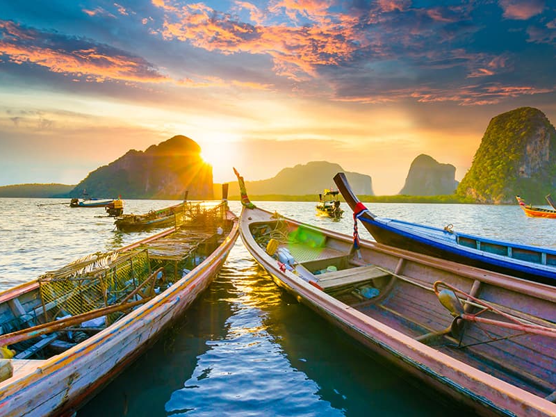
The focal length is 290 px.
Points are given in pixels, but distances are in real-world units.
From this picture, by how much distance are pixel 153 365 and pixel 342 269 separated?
5514mm

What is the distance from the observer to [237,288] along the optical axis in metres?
9.84

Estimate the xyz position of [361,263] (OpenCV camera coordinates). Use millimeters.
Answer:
(2421, 1609, 8273)

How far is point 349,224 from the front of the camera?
35448 mm

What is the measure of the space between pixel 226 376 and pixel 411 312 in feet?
12.5

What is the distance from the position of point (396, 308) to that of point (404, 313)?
0.71ft

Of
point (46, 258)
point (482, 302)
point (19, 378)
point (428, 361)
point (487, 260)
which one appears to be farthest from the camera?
point (46, 258)

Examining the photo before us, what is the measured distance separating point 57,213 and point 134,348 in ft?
204

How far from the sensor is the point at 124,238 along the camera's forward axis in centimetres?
2363

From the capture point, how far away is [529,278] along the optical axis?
5.64 metres

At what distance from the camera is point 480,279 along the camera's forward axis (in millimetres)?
5185

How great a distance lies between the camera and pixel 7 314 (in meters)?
4.84

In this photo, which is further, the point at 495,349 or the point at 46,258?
the point at 46,258

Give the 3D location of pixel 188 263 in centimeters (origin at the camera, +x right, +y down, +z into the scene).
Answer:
(-296, 185, 956)

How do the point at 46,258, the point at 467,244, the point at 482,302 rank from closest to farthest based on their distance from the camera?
the point at 482,302 < the point at 467,244 < the point at 46,258

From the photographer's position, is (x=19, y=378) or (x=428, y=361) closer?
(x=19, y=378)

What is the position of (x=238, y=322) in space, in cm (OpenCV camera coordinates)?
(-99, 285, 718)

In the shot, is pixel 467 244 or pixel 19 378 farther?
pixel 467 244

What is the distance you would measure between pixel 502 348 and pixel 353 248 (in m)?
4.72

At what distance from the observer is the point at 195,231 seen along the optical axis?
43.9ft

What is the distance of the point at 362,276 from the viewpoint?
6600 millimetres

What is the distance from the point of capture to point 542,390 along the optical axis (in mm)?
3688

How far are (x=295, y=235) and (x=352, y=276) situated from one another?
573 centimetres
